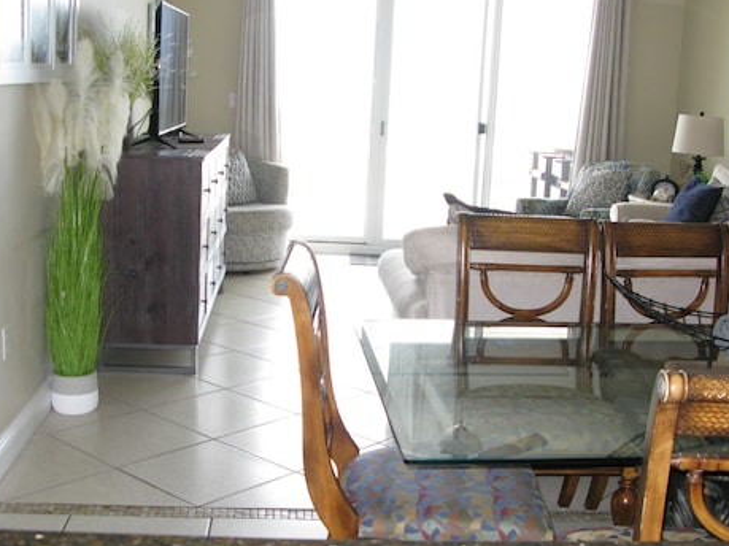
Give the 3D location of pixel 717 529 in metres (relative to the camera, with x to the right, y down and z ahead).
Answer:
(0.48, 0.35, 1.33)

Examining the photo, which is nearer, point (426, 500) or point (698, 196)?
point (426, 500)

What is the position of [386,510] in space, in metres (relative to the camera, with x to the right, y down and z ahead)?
(0.05, 0.51, 2.11)

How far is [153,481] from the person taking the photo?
340cm

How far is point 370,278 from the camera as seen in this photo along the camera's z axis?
7.16 metres

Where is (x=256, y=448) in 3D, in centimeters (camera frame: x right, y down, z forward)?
(-41, 66, 376)

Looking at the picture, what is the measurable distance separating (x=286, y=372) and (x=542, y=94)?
446cm

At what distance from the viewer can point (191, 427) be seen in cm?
395

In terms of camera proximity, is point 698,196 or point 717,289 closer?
point 717,289

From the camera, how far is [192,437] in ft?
12.6

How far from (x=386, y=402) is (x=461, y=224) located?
3.65ft

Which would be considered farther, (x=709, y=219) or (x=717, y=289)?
(x=709, y=219)

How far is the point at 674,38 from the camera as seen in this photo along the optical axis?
27.0ft

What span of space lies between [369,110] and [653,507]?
7.03 m

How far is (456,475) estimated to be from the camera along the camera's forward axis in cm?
224

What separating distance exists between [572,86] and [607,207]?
1.51 metres

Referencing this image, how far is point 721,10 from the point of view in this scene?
7.47m

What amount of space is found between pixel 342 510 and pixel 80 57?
223cm

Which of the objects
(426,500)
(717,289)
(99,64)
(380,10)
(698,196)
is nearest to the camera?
(426,500)

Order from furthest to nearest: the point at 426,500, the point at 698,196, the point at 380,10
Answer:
the point at 380,10
the point at 698,196
the point at 426,500

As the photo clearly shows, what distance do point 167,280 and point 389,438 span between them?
1.38 metres

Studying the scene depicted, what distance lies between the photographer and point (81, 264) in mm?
3797

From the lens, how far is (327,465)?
2132mm
